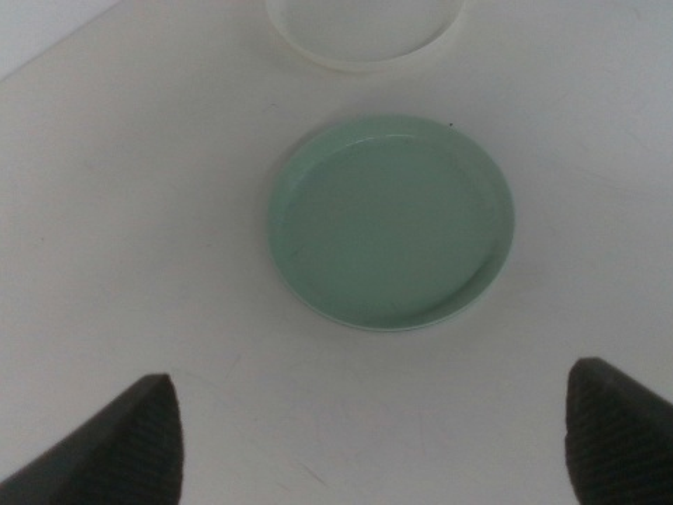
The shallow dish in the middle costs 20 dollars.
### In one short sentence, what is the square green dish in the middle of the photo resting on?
The green dish is round, not square, and it rests on a pale surface.

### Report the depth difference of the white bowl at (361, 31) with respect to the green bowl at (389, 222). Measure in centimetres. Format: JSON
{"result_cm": 12.1}

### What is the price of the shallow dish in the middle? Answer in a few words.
20 dollars

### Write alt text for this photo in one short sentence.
A shallow green dish sits between two dark gripper fingers, with a translucent round item partly visible behind it.

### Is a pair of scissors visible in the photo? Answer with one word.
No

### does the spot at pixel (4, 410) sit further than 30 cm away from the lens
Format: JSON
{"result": true}

